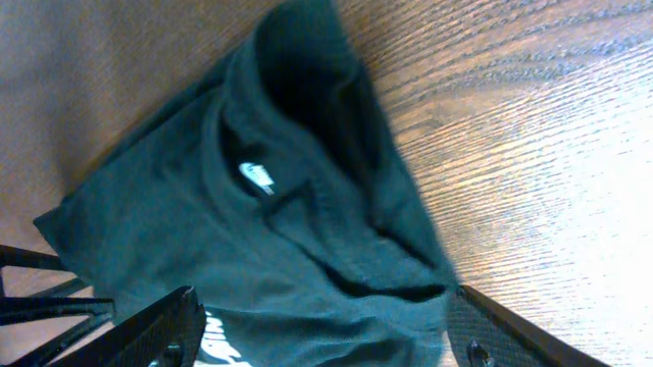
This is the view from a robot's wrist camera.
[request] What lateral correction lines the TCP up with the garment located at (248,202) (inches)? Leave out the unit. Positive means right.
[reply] -1.6
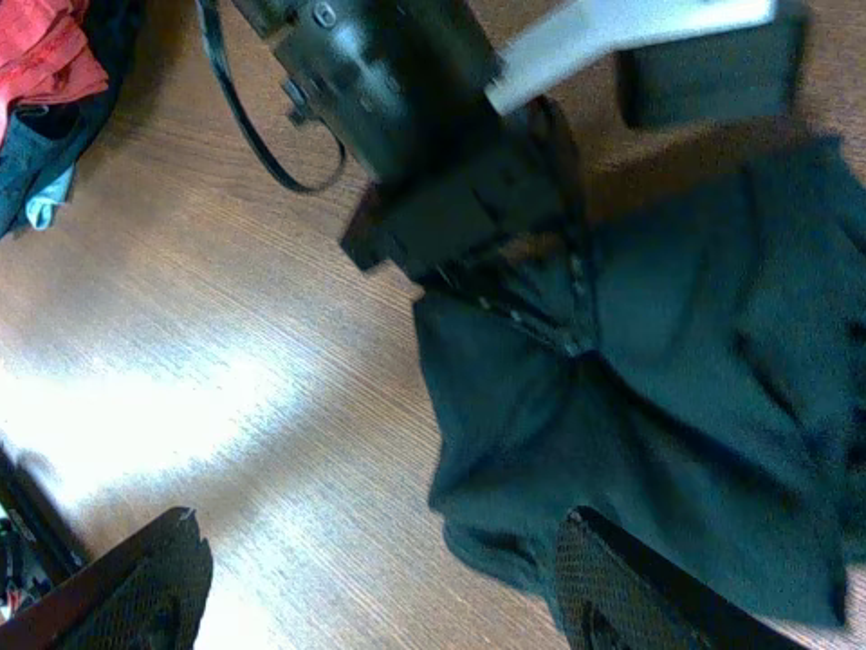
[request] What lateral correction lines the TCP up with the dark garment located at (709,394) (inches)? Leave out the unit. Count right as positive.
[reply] +4.6
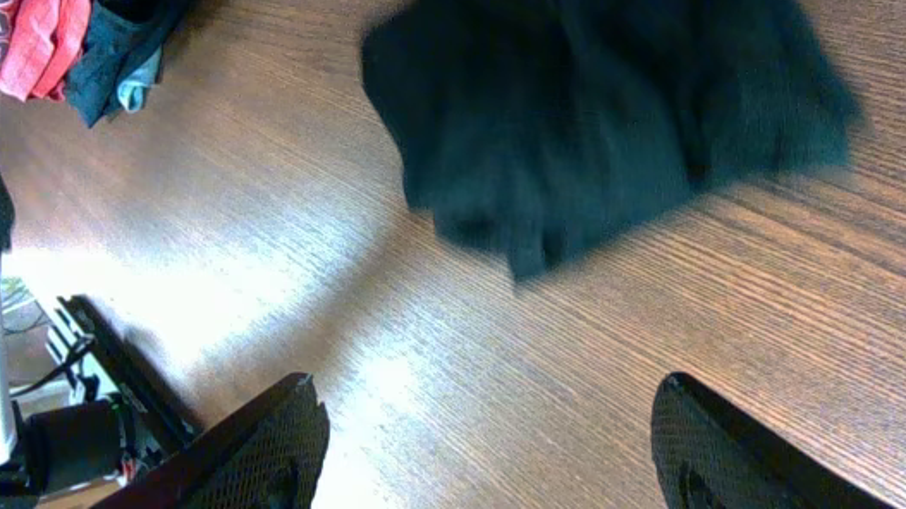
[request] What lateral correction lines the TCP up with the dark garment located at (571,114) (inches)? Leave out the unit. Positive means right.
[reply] +1.6
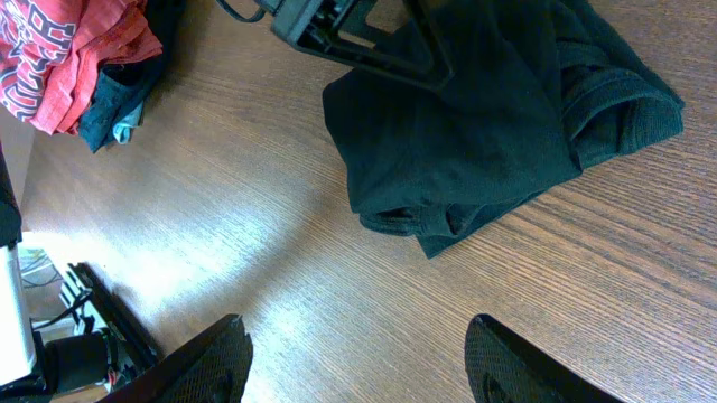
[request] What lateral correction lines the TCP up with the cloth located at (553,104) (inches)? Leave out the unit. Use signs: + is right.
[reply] +4.1
